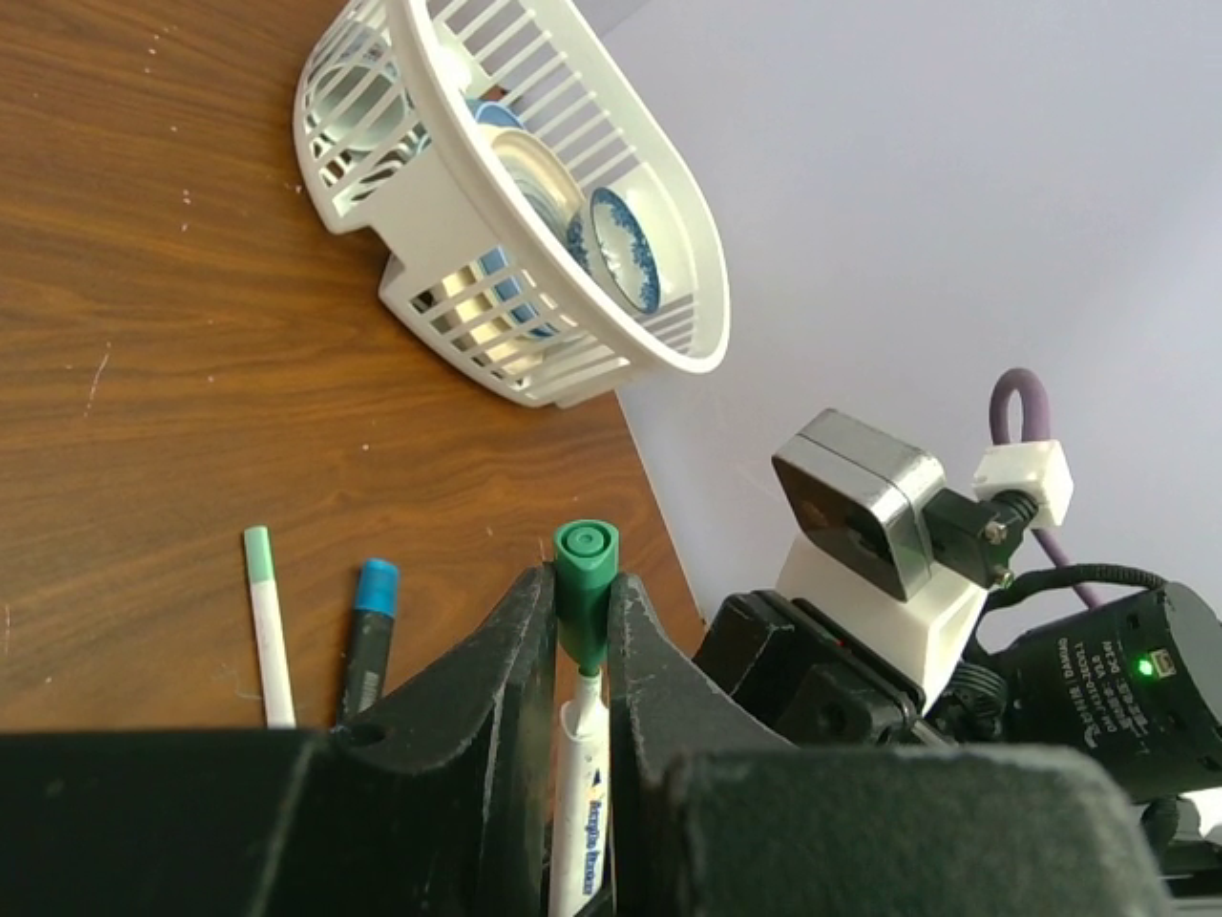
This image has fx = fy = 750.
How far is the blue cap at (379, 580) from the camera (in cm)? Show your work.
Actual span: about 3.0 cm
Edge pixels: (373, 611), (383, 562)
Span in the image = sqrt((383 - 373)^2 + (611 - 562)^2) = 50 px
Depth = focal length * actual span / span in the image = 750 * 3.0 / 50 = 45.0 cm
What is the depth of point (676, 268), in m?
0.772
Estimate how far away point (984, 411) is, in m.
0.704
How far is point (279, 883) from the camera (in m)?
0.034
